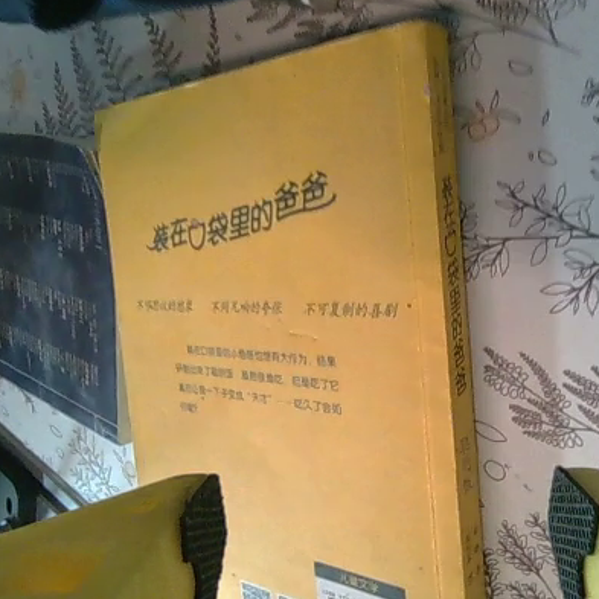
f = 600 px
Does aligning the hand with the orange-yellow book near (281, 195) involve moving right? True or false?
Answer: False
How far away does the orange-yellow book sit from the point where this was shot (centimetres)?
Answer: 17.8
